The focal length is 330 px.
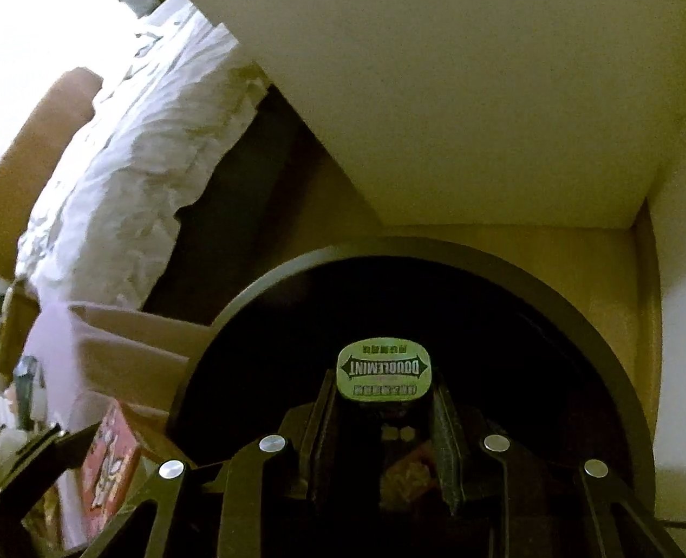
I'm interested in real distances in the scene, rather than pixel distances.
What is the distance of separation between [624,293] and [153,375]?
73.2 cm

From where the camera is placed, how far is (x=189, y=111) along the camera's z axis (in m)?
0.582

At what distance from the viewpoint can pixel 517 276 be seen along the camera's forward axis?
137mm

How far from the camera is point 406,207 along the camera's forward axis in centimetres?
68.6

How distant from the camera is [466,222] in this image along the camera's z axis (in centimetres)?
68.1

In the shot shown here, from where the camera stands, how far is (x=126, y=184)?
515 mm

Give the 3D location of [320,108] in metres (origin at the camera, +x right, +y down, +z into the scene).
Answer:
(-0.041, -0.263, 0.469)

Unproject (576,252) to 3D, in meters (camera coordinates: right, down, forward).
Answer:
(0.461, -0.060, 0.545)

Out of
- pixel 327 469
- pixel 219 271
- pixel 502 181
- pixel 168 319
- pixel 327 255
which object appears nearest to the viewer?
pixel 327 469

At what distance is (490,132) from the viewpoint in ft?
1.402

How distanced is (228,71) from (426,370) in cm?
77.8

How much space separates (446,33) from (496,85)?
0.327 feet

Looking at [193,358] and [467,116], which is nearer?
[193,358]

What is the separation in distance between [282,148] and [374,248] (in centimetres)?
74.0

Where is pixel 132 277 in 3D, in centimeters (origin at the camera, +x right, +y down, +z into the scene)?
(-37.2, -0.9, 50.3)

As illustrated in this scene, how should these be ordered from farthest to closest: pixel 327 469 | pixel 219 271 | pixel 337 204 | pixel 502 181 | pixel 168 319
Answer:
pixel 337 204 → pixel 219 271 → pixel 502 181 → pixel 168 319 → pixel 327 469

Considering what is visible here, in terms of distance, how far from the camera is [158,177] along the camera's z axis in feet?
1.795

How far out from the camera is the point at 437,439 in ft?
0.282

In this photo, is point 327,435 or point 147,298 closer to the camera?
point 327,435

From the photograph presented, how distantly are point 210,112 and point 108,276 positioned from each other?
38.6 cm

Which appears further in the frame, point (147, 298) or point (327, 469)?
point (147, 298)

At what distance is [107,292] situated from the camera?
0.467 metres

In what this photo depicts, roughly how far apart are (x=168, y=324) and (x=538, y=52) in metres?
0.552
